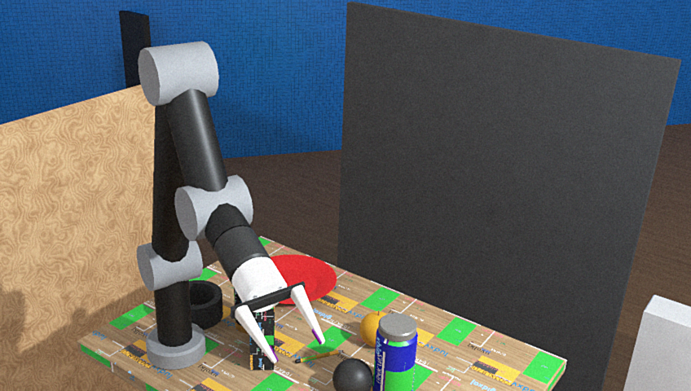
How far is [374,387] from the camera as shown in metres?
1.211

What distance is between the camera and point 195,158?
0.998 metres

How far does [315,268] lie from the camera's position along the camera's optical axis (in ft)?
5.107

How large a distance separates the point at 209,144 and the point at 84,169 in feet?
2.495

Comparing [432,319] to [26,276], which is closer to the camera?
[432,319]

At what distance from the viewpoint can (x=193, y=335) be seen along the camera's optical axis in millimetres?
1295

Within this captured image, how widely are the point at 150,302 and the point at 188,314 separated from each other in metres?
0.214

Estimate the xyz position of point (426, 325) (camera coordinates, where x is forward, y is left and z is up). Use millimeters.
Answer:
(1406, -155, -248)

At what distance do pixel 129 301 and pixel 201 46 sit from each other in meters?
1.065

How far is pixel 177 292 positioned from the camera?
1220mm

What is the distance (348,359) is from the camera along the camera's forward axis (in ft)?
3.953

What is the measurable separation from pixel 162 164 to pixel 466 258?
36.63 inches

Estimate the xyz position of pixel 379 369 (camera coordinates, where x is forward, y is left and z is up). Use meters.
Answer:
(1.183, -0.054, -0.279)

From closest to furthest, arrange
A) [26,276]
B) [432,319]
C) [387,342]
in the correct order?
[387,342] → [432,319] → [26,276]

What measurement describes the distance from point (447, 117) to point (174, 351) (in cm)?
81.0

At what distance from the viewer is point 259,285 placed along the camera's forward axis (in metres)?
0.915

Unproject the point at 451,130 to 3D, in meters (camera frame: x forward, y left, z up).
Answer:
(1.689, -0.242, 0.148)

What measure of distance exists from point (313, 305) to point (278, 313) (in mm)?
73

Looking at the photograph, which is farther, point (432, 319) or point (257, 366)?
point (432, 319)

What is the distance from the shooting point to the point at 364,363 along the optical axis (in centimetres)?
120.1

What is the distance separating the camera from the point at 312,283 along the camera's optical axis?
4.979 feet

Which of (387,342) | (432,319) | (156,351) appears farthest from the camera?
(432,319)
